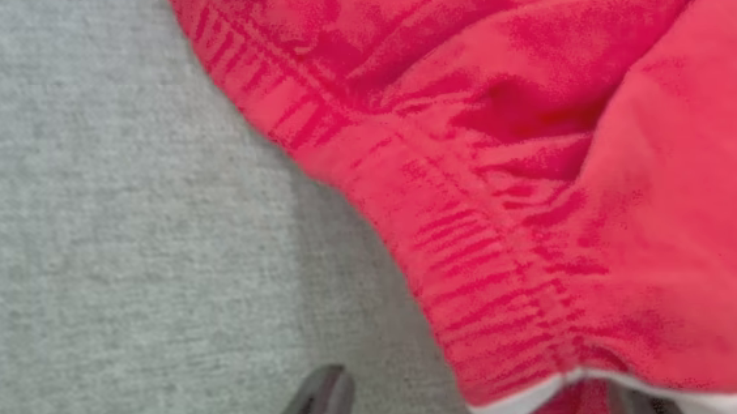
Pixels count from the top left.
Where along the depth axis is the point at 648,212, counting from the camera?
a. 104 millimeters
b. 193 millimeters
a. 104 millimeters

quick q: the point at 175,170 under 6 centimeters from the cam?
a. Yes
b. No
b. No

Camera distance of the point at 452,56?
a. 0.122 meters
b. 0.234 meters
a. 0.122 meters

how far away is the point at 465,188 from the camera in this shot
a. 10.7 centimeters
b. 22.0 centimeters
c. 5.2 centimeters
a. 10.7 centimeters

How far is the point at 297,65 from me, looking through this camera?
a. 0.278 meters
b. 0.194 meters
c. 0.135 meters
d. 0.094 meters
c. 0.135 meters

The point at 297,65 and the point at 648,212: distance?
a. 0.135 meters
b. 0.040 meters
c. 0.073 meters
c. 0.073 meters

